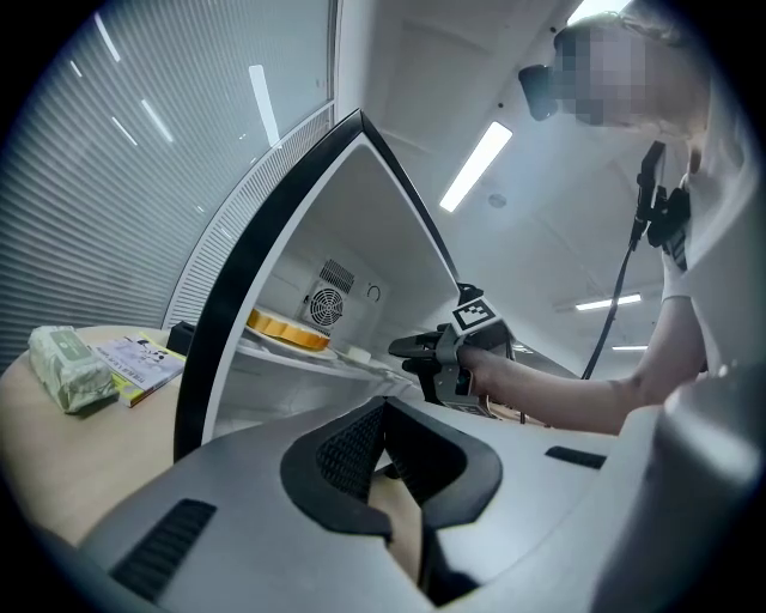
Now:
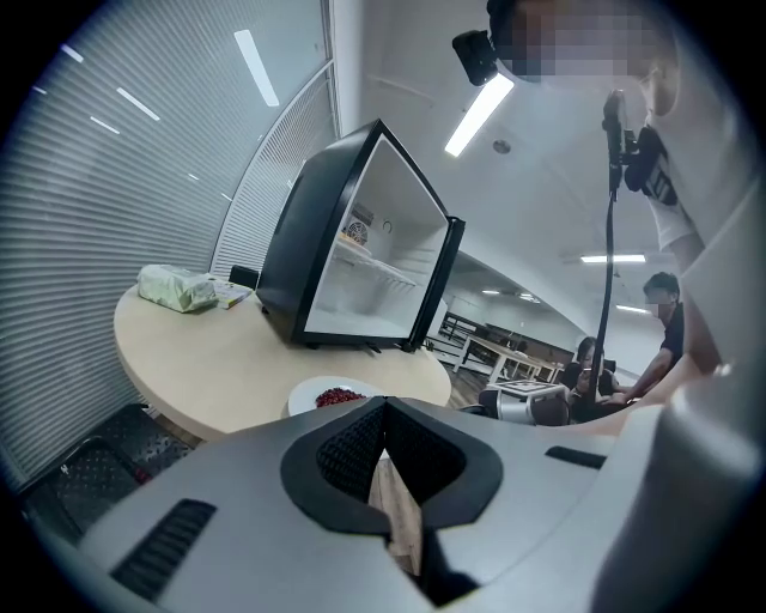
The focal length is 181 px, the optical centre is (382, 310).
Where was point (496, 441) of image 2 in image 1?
on the gripper
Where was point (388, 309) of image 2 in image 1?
hidden
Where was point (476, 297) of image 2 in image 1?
hidden
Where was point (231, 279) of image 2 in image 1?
[169, 343]
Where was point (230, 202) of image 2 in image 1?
[198, 240]
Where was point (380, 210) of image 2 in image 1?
[362, 271]
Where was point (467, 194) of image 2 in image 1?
[460, 249]
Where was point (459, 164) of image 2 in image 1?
[455, 220]
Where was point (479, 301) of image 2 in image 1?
hidden
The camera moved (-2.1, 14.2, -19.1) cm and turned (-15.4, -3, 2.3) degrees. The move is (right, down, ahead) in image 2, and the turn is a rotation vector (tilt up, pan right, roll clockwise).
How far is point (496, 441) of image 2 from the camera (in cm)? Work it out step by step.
Same point in image 1: it moves with the camera, so can't triangulate
Depth by eye ≈ 5.6 cm
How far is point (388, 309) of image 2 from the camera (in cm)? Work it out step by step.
Same point in image 1: hidden, so can't triangulate
Depth by eye ≈ 67.2 cm
